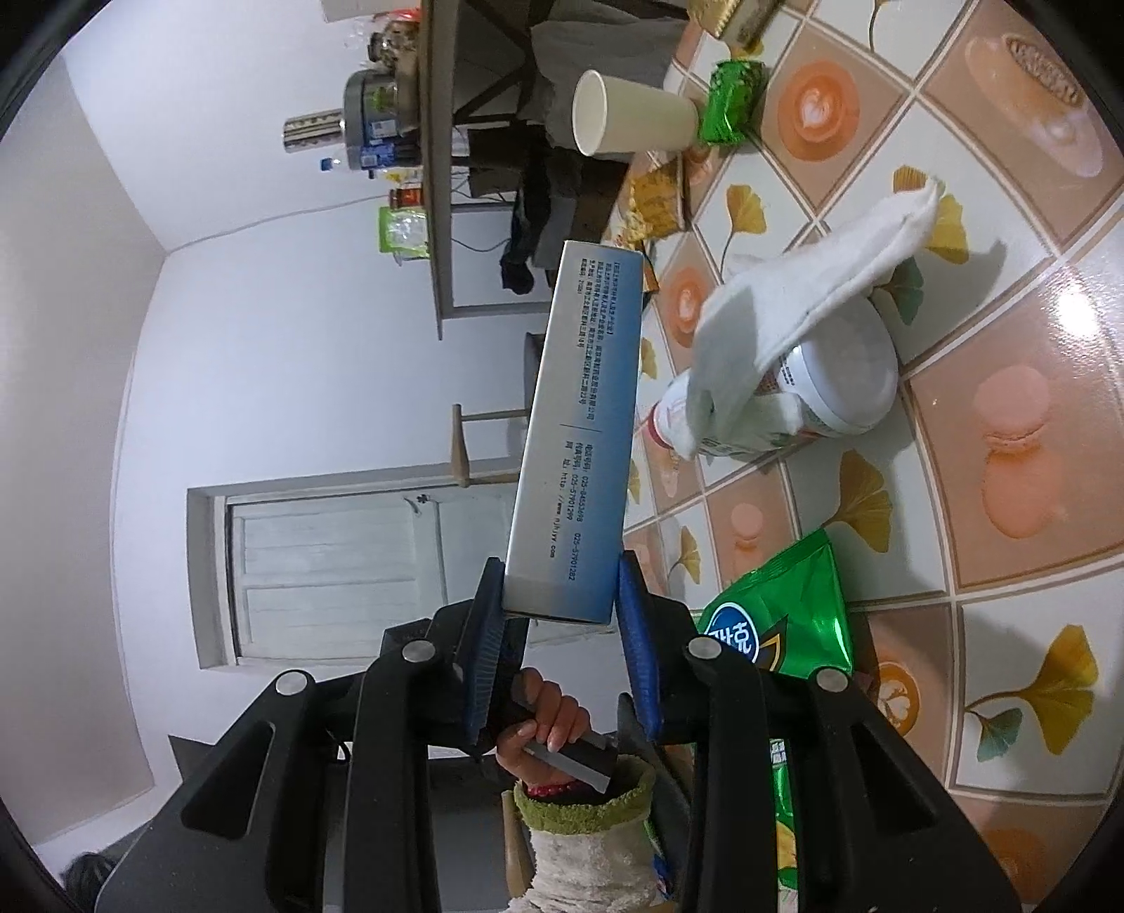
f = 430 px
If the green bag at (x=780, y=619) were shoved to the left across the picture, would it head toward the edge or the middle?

the middle

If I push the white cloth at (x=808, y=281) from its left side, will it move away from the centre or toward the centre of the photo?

away from the centre

